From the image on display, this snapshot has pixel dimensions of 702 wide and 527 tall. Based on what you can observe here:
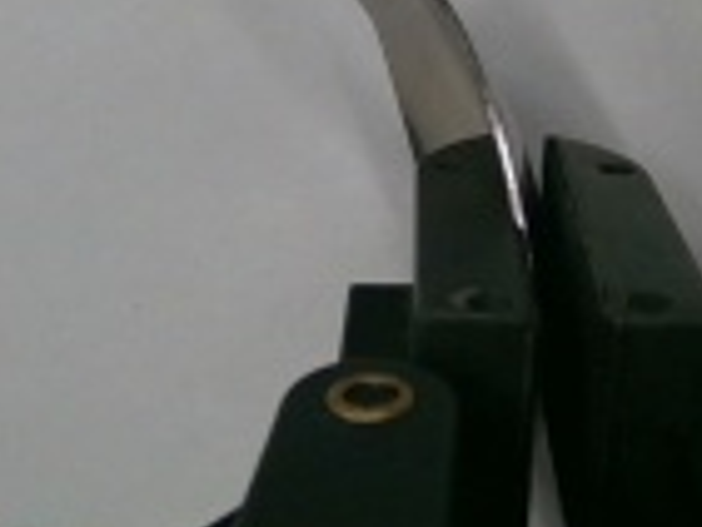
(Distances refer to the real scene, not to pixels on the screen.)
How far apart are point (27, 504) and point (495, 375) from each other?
7.0cm

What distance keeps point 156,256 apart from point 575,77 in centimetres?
5.4

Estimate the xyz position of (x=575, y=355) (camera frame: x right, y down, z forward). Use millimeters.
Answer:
(17, 7, 80)

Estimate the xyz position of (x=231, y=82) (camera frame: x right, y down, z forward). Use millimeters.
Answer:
(-15, -23, 136)

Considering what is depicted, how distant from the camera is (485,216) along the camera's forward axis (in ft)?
0.281

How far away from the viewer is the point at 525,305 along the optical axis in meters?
0.075

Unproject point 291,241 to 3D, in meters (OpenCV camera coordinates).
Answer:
(-0.007, -0.003, 0.126)

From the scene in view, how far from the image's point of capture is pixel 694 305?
7.2 cm

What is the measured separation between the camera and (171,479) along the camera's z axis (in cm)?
12.1

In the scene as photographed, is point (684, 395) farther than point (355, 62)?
No

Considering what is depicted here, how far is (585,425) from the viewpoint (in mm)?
77

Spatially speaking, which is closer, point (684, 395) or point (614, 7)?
point (684, 395)

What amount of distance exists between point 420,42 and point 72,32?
0.170ft

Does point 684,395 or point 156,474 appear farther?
point 156,474

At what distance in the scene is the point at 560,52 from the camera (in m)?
0.125

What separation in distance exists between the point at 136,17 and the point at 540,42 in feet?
0.178

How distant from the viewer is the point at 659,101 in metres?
0.119

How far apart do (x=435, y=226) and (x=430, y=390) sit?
0.063ft

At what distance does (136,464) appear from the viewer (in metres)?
0.122

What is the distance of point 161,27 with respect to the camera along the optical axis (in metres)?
0.142

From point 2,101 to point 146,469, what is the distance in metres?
0.055
